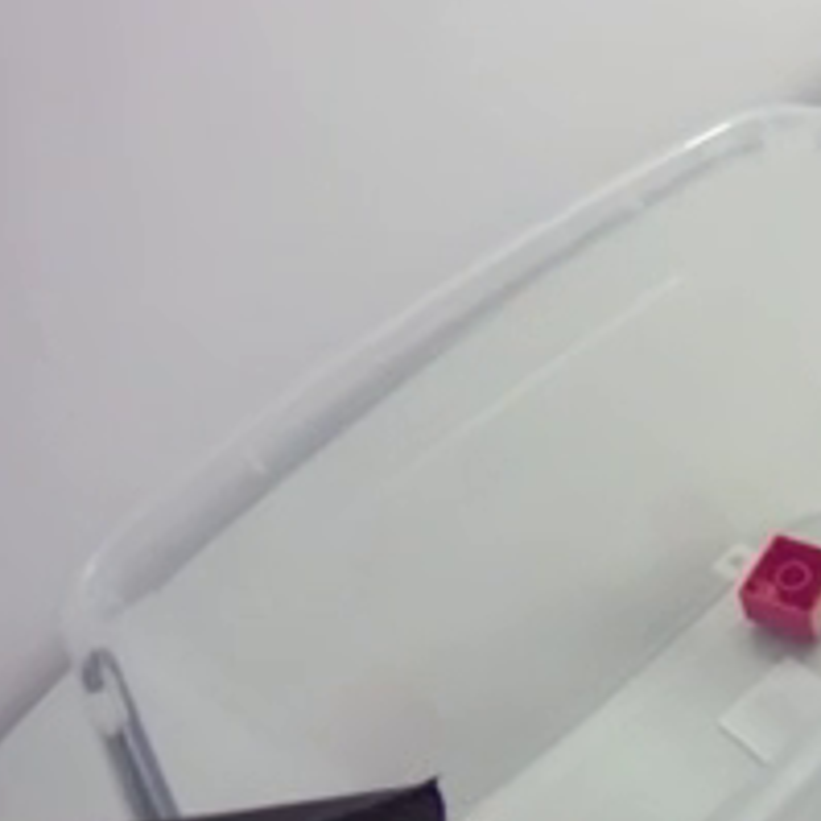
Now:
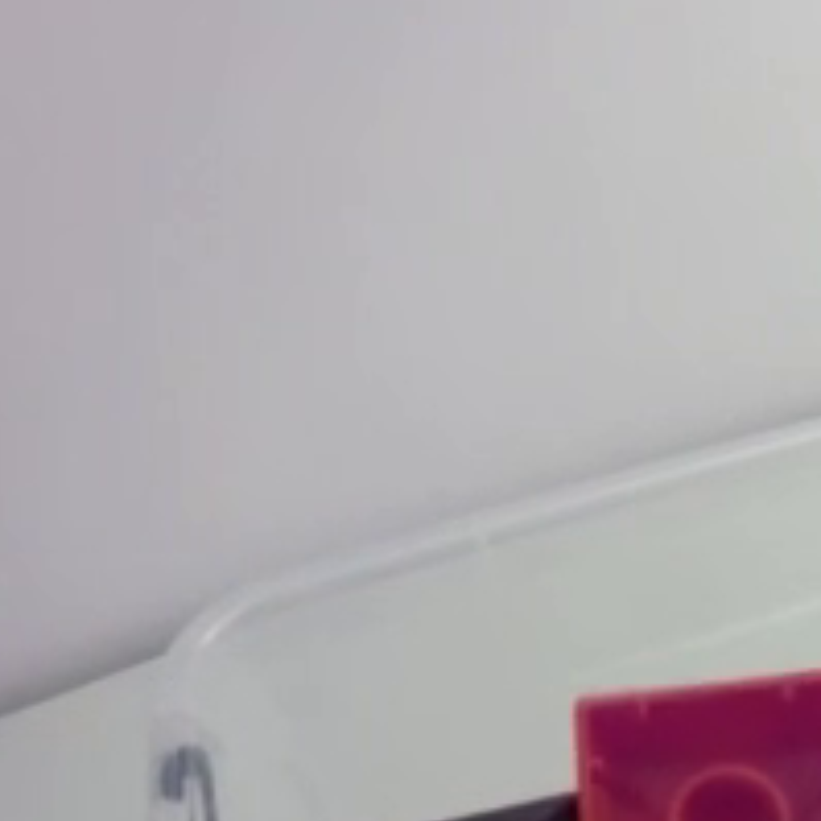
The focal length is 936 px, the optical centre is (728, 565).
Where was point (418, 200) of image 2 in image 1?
[141, 206]
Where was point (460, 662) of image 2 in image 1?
[258, 529]
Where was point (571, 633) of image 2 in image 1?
[328, 481]
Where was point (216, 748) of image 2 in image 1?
[115, 645]
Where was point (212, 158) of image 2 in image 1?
out of view
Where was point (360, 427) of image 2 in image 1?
[158, 408]
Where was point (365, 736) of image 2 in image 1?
[213, 606]
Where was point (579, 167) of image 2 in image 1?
[264, 128]
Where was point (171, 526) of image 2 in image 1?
[36, 552]
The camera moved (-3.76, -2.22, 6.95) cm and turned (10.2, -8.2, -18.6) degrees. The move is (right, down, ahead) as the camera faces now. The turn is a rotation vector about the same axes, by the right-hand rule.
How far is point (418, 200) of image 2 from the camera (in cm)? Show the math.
Same point in image 1: (141, 206)
Lens distortion: too large to triangulate
Estimated depth ≈ 37.2 cm
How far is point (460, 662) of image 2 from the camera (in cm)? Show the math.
Same point in image 1: (258, 529)
Lens distortion: too large to triangulate
Estimated depth ≈ 18.2 cm
